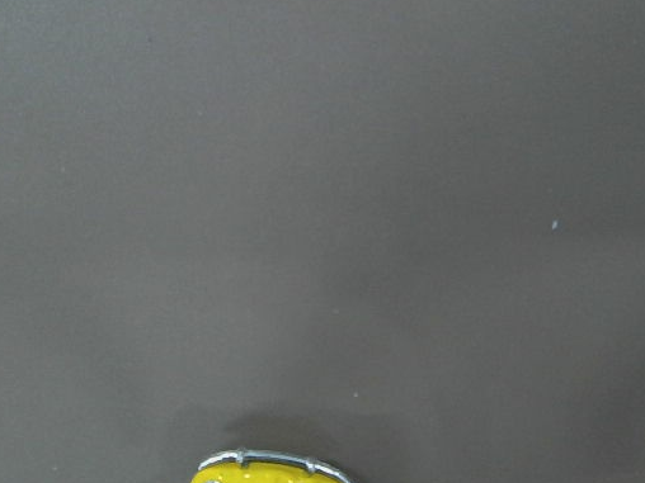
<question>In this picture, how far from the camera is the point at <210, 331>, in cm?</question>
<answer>16.9 cm</answer>
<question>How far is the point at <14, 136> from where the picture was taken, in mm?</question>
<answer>169 mm</answer>
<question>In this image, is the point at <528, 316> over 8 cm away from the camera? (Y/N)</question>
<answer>Y</answer>
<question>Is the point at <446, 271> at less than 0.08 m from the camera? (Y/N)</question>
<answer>N</answer>
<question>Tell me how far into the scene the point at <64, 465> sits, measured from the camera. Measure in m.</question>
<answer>0.173 m</answer>
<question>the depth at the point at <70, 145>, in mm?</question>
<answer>168 mm</answer>
